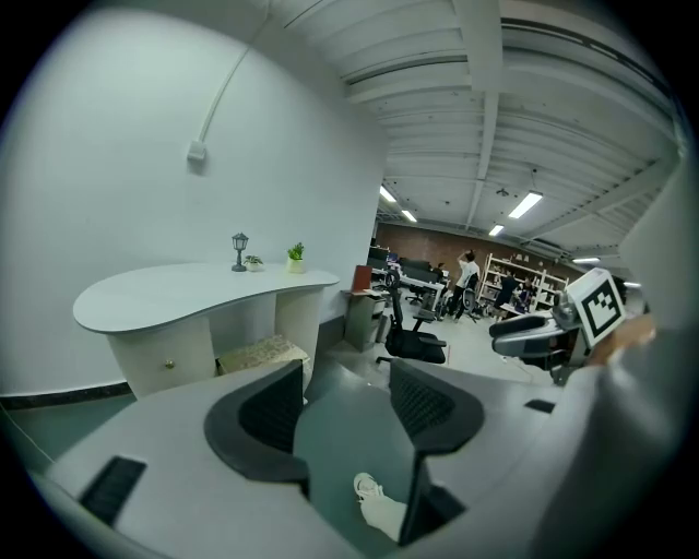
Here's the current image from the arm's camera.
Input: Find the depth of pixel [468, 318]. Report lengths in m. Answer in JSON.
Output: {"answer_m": 4.02}
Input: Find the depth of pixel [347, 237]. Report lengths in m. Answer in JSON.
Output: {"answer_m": 1.81}
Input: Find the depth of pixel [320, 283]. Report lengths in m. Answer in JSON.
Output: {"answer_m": 0.84}
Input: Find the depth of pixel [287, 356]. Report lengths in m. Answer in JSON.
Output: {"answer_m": 0.72}
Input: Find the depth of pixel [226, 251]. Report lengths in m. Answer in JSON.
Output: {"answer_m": 0.86}
